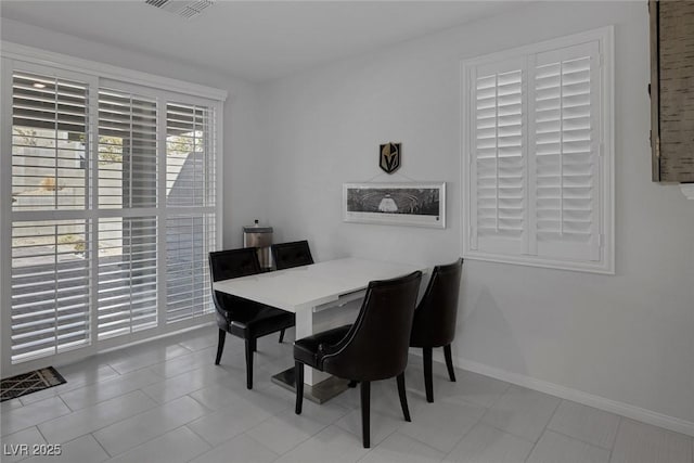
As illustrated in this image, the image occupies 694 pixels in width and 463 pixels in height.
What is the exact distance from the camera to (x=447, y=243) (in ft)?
11.0

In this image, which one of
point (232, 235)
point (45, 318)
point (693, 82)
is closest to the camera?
point (693, 82)

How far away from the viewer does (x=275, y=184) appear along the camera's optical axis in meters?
4.78

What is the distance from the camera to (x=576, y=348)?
9.05ft

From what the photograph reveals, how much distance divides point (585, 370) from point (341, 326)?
1690 mm

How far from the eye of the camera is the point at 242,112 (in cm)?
472

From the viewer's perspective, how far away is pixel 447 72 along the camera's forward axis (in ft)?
10.8

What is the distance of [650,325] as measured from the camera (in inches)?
98.3

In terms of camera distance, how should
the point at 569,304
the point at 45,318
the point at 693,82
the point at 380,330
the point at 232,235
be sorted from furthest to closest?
the point at 232,235
the point at 45,318
the point at 569,304
the point at 380,330
the point at 693,82

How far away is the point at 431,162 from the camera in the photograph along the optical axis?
3.41 meters

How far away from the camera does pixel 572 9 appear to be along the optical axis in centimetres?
270

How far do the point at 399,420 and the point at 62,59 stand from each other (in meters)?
3.75

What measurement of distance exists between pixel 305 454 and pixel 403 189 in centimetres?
221

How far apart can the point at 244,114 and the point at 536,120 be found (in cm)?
322

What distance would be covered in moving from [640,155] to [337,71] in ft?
8.95

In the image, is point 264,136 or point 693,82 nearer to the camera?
point 693,82

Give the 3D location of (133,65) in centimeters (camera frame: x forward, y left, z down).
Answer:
(376, 198, -154)

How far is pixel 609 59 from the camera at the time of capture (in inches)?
101

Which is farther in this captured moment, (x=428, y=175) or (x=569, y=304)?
(x=428, y=175)

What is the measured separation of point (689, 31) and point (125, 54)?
409 cm

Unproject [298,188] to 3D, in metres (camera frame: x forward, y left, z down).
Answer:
(4.54, 0.54, -0.49)

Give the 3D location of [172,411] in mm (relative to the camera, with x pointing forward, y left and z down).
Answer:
(2633, 1131, 1169)

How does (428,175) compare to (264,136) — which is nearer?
(428,175)
